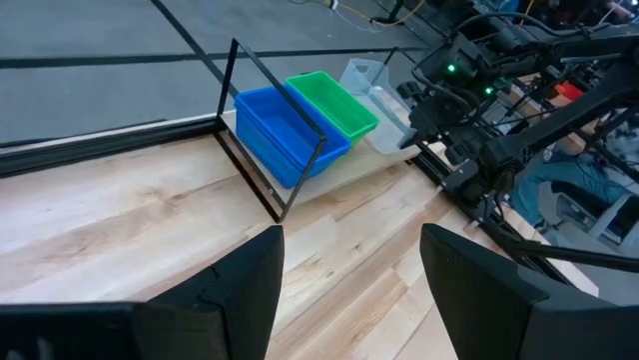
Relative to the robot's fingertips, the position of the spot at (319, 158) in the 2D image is higher.
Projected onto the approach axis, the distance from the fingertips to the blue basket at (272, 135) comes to 33.7 centimetres.
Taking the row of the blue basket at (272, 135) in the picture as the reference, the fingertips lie below it.
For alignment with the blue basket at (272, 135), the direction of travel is left.
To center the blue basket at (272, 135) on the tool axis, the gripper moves 8.0 centimetres to the left and 3.4 centimetres down.
